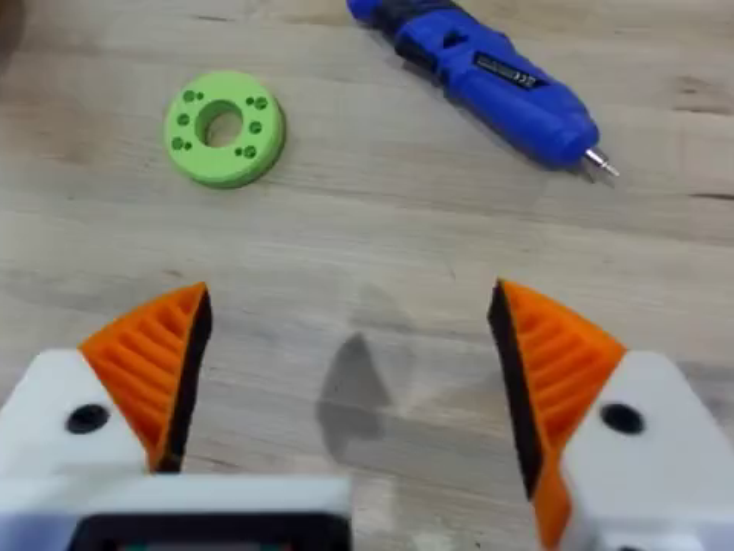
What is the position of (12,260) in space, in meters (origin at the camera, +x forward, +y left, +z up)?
(0.430, 0.281, 0.011)

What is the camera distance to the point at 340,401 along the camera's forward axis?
384 millimetres

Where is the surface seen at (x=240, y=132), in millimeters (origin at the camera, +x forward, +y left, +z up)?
(424, 97, 110)

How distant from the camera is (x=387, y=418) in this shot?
37.9 centimetres

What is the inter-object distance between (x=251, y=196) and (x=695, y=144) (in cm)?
31.2

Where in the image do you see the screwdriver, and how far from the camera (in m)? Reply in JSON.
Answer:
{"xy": [487, 77], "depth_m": 0.368}

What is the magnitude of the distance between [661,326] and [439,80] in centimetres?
22.1

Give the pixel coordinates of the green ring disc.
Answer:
(224, 129)

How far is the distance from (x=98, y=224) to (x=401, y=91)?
10.05 inches

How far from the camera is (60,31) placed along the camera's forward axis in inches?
18.22

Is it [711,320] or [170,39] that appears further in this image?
[170,39]

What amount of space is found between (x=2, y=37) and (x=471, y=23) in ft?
1.31

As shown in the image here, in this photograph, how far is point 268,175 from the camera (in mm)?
418

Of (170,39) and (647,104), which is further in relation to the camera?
(170,39)

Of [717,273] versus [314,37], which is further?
[314,37]

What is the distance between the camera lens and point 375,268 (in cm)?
39.7

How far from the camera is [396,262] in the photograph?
0.40 metres

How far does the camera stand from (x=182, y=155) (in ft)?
1.33

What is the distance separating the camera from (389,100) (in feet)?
1.37
